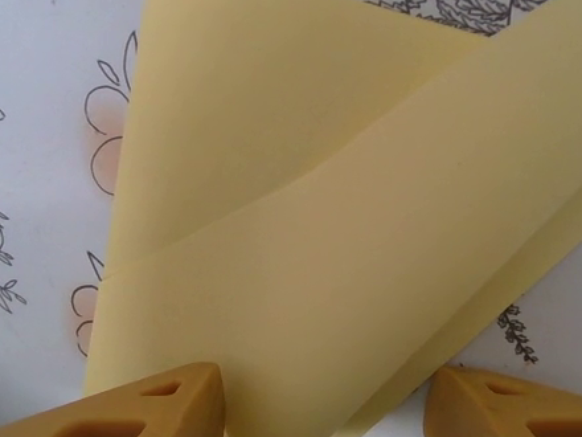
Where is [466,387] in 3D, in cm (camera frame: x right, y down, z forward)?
(2.7, 2.6, 7.9)

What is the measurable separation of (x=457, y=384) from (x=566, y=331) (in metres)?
0.02

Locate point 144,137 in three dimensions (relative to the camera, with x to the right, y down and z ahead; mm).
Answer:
(-25, -14, 92)

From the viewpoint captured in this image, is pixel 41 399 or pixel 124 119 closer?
pixel 124 119

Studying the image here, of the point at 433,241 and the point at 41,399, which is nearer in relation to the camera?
the point at 433,241

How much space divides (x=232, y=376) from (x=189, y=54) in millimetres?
56

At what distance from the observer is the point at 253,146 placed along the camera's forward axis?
8.6 centimetres

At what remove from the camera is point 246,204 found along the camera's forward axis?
8.9 centimetres

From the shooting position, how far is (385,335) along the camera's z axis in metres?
0.09

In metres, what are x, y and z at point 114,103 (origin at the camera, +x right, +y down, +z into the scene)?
(-0.031, -0.020, 0.093)

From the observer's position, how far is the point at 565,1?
6.7cm

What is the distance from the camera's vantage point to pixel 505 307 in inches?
3.21

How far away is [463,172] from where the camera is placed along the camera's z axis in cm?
7.5

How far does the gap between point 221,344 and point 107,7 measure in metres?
0.06

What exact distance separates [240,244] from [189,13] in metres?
0.04

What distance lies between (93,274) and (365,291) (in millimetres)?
54

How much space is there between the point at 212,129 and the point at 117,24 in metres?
0.02

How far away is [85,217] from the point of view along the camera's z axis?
101 millimetres

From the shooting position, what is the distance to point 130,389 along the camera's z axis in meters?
0.08

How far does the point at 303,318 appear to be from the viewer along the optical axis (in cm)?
8.7
